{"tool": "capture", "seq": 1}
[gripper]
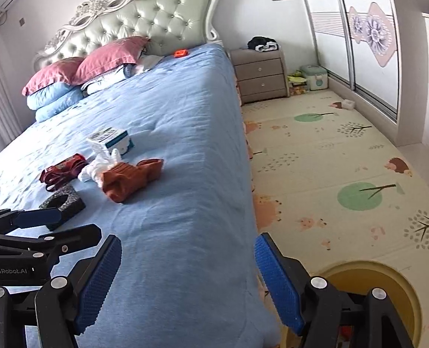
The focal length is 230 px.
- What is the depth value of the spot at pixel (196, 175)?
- ~29.4cm
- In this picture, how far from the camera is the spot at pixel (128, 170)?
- ~27.0cm
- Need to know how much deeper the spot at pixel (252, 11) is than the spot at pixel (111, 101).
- ~75.3cm
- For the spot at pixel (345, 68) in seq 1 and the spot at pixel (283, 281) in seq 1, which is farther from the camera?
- the spot at pixel (345, 68) in seq 1
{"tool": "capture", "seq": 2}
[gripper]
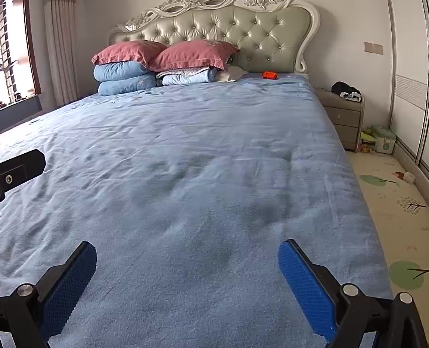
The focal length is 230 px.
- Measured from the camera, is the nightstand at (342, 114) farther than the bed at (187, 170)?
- yep
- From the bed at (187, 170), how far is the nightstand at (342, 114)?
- ~160.5cm
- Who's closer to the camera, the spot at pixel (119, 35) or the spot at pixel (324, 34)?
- the spot at pixel (324, 34)
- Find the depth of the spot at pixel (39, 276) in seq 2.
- ~17.6cm
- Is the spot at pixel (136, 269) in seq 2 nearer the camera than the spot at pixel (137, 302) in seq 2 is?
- nope
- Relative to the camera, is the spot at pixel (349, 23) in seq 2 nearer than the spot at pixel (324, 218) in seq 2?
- nope
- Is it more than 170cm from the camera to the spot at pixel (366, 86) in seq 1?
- nope
